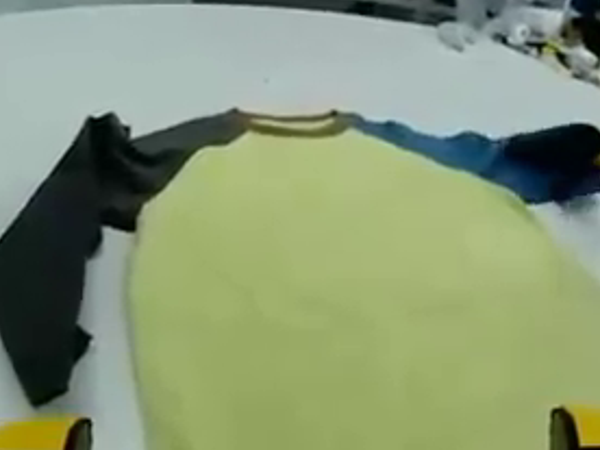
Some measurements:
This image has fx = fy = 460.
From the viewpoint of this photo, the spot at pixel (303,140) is 45.1 centimetres away.
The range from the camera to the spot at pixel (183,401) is 20.7 centimetres.
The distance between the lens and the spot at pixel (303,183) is 38.5 centimetres.
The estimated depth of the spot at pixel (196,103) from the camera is 50.3 centimetres.
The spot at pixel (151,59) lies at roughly 61.5 centimetres from the camera.
